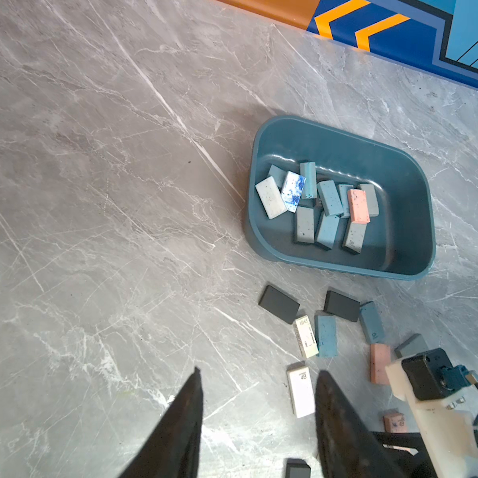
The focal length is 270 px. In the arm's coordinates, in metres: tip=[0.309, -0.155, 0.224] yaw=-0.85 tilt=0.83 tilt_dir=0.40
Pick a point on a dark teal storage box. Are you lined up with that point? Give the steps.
Dark teal storage box: pixel (353, 160)
Where the gripper would land if lowered vertically: (197, 345)
Gap right in the picture: about 0.193 m
Gap up in the picture: about 0.222 m
Picture right, in the arm's axes = (cos(yaw), sin(yaw)) = (cos(-0.85), sin(-0.85)) = (0.660, -0.751)
Picture up, in the arm's axes = (-sin(yaw), cos(yaw)) = (0.751, 0.660)
Move = gap right * picture right + gap up * picture up = 0.193 * (0.660, -0.751) + 0.222 * (0.751, 0.660) = (0.294, 0.002) m
Goal = tip + move = (0.309, -0.155) + (0.294, 0.002) = (0.603, -0.153) m
Distance to move = sqrt(0.294^2 + 0.002^2) = 0.294 m
Lined up (within 0.02 m)? 0.294 >= 0.02, so no
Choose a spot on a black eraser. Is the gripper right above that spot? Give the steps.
Black eraser: pixel (276, 302)
Where the gripper would land if lowered vertically: (197, 345)
Gap right in the picture: about 0.086 m
Gap up in the picture: about 0.042 m
Picture right, in the arm's axes = (cos(yaw), sin(yaw)) = (cos(-0.85), sin(-0.85)) = (0.660, -0.751)
Picture up, in the arm's axes = (-sin(yaw), cos(yaw)) = (0.751, 0.660)
Move = gap right * picture right + gap up * picture up = 0.086 * (0.660, -0.751) + 0.042 * (0.751, 0.660) = (0.088, -0.037) m
Goal = tip + move = (0.309, -0.155) + (0.088, -0.037) = (0.397, -0.192) m
Distance to move = sqrt(0.088^2 + (-0.037)^2) = 0.095 m
Lined up (within 0.02 m)? 0.095 >= 0.02, so no
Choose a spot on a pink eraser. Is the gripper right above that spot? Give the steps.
Pink eraser: pixel (356, 194)
Where the gripper would land if lowered vertically: (197, 345)
Gap right in the picture: about 0.198 m
Gap up in the picture: about 0.179 m
Picture right, in the arm's axes = (cos(yaw), sin(yaw)) = (cos(-0.85), sin(-0.85)) = (0.660, -0.751)
Picture up, in the arm's axes = (-sin(yaw), cos(yaw)) = (0.751, 0.660)
Move = gap right * picture right + gap up * picture up = 0.198 * (0.660, -0.751) + 0.179 * (0.751, 0.660) = (0.265, -0.031) m
Goal = tip + move = (0.309, -0.155) + (0.265, -0.031) = (0.574, -0.186) m
Distance to move = sqrt(0.265^2 + (-0.031)^2) = 0.267 m
Lined up (within 0.02 m)? 0.267 >= 0.02, so no
